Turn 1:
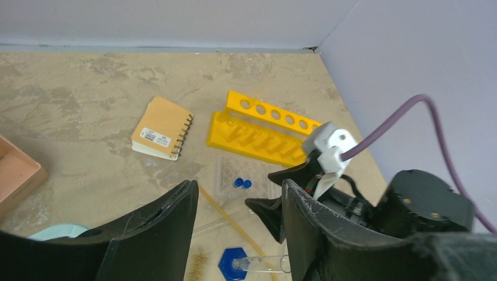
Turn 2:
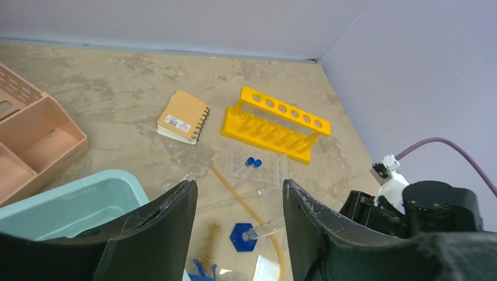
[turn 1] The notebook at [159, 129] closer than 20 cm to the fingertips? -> no
